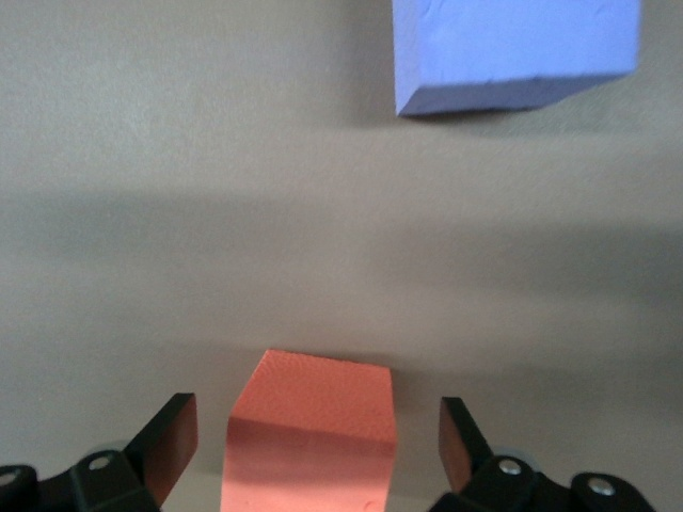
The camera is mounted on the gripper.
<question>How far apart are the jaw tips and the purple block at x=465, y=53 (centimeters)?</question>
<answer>Around 13.7 centimeters to the purple block at x=465, y=53.</answer>
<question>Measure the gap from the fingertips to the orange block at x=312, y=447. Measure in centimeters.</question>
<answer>The gap is 2.4 centimeters.</answer>
